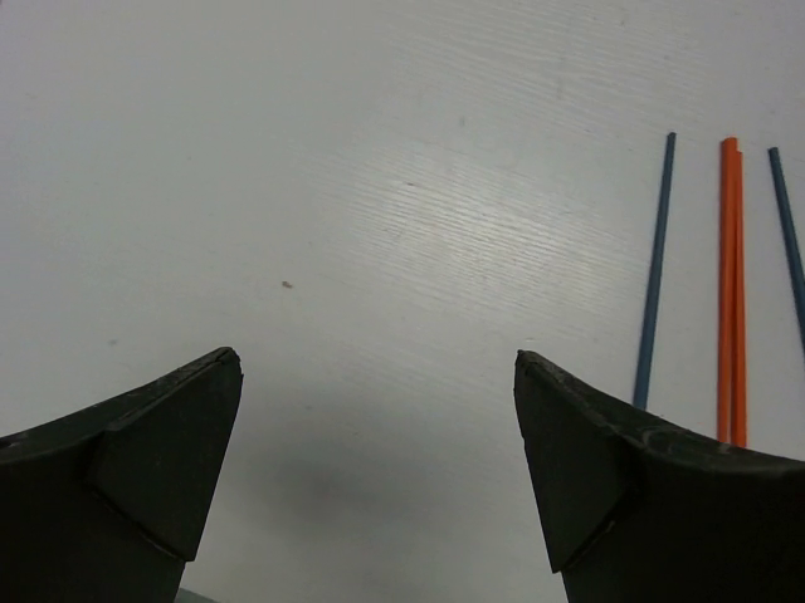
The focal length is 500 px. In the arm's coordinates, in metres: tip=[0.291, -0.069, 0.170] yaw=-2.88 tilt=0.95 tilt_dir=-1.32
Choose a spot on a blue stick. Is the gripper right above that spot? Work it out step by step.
Blue stick: at (655, 273)
Spot straight below the gripper: (386, 348)
Offset right in the picture ≈ 0.168 m
Offset up in the picture ≈ 0.046 m
Picture right, in the arm's axes = (cos(yaw), sin(yaw)) = (cos(-2.88), sin(-2.88)) = (-0.966, -0.259)
Picture up, in the arm's axes = (-sin(yaw), cos(yaw)) = (0.259, -0.966)
Move = offset right * picture right + offset up * picture up = 0.168 * (-0.966, -0.259) + 0.046 * (0.259, -0.966) = (-0.150, -0.088) m
New position = tip + move = (0.291, -0.069) + (-0.150, -0.088) = (0.141, -0.157) m
Distance to move = sqrt((-0.150)^2 + (-0.088)^2) = 0.174 m
Lined up (within 0.02 m)? 0.174 >= 0.02, so no
